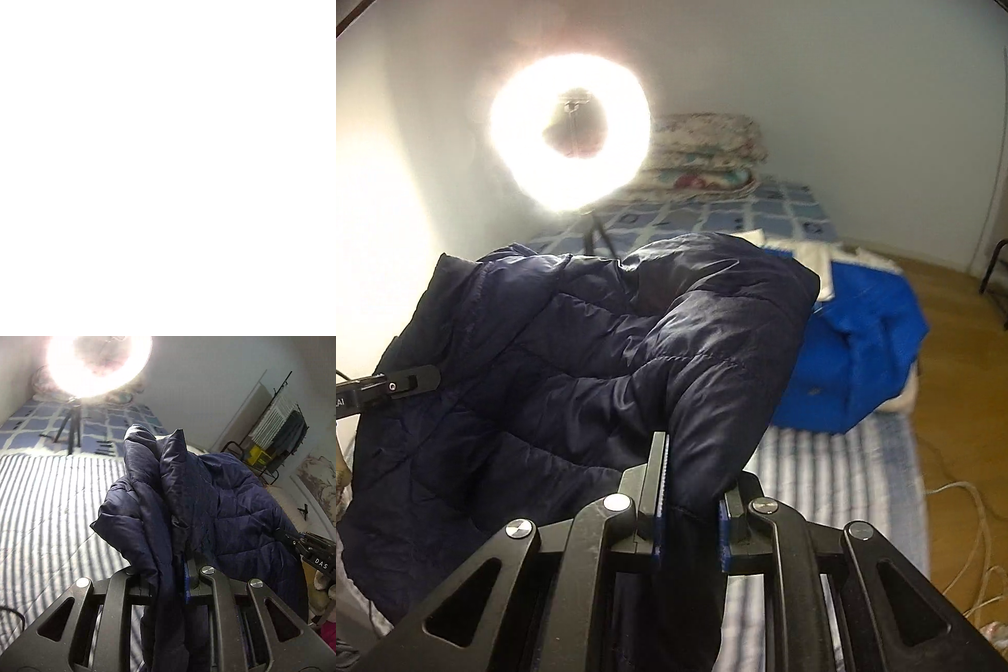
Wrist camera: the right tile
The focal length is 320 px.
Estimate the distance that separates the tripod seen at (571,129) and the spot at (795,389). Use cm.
51.9 centimeters
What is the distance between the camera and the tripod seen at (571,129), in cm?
44.2 centimeters
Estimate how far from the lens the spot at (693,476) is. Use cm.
8.7 centimeters
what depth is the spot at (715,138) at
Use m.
0.885 meters
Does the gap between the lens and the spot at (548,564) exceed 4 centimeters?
yes
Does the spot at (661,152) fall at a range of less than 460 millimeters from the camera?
no
